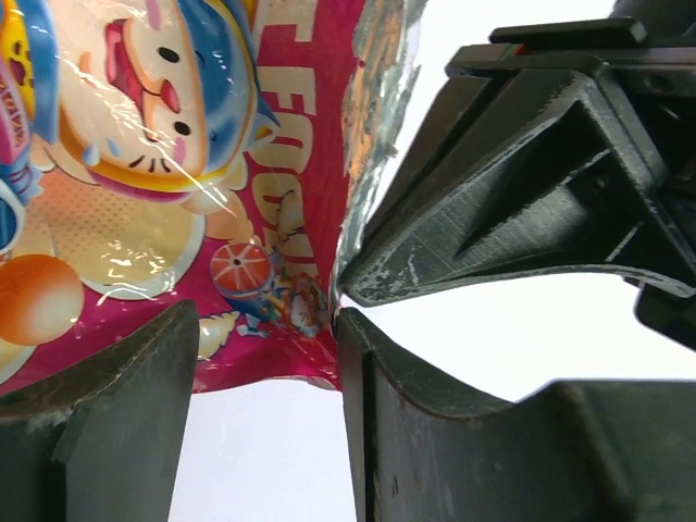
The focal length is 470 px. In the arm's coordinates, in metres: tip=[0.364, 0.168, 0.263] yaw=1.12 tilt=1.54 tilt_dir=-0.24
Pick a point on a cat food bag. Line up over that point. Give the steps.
Cat food bag: at (90, 149)
Going straight down, the gripper lands at: (124, 297)
Offset right in the picture ≈ 0.040 m (as if seen from straight overhead; perspective puts the point's pixel left of the landing spot)
Offset up in the picture ≈ -0.018 m (as if seen from straight overhead; perspective puts the point's pixel above the landing spot)
Picture right, in the arm's axes = (cos(yaw), sin(yaw)) = (cos(1.12), sin(1.12)) = (0.436, 0.900)
Picture up, in the arm's axes = (-sin(yaw), cos(yaw)) = (-0.900, 0.436)
Move = offset right * picture right + offset up * picture up = 0.040 * (0.436, 0.900) + (-0.018) * (-0.900, 0.436) = (0.034, 0.028) m
Target = tip + move = (0.364, 0.168) + (0.034, 0.028) = (0.398, 0.196) m
Distance to move = sqrt(0.034^2 + 0.028^2) = 0.044 m
Lined up to begin with (within 0.02 m)? 0.044 >= 0.02, so no
